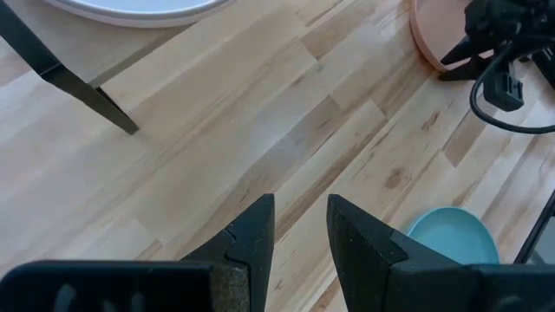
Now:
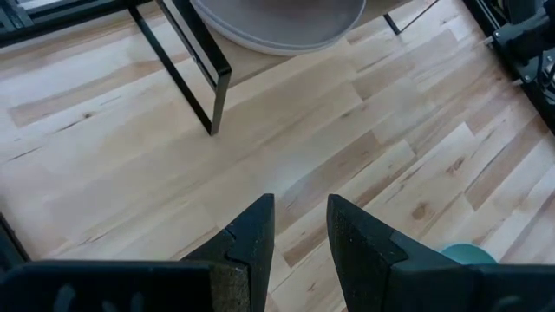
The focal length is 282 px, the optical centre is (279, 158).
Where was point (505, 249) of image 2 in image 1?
[487, 203]
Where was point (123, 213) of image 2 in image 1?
[34, 246]
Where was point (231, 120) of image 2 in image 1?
[153, 110]
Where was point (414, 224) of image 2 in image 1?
[388, 195]
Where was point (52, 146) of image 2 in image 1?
out of view
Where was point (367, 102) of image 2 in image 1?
[322, 61]
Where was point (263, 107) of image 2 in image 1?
[193, 88]
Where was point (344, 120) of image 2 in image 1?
[297, 87]
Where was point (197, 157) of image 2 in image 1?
[118, 162]
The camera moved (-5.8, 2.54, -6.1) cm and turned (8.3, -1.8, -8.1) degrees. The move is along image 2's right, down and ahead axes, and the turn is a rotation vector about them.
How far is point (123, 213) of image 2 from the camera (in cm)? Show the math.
Match in image 1: (34, 246)
Lens distortion: small
With the camera's turn undone = (34, 246) rotated by (-8.3, 1.8, 8.1) degrees = (25, 253)
Parallax in x = 25 - 123 = -98 px
Pixels from centre = 25 - 279 = -254 px
Depth = (focal length * move right - pixels from centre * move ahead) / parallax = (282 * (-5.8) - (-254) * (-6.1)) / (-98) = (-1635.6 - 1549.4) / (-98) = -3185 / (-98) = 32.5 cm
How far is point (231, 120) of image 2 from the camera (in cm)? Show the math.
Match in image 1: (153, 110)
Lens distortion: small
With the camera's turn undone = (153, 110) rotated by (-8.3, 1.8, 8.1) degrees = (171, 135)
Parallax in x = 171 - 231 = -60 px
Pixels from centre = 171 - 279 = -108 px
Depth = (focal length * move right - pixels from centre * move ahead) / parallax = (282 * (-5.8) - (-108) * (-6.1)) / (-60) = (-1635.6 - 658.8) / (-60) = -2294.4 / (-60) = 38.2 cm
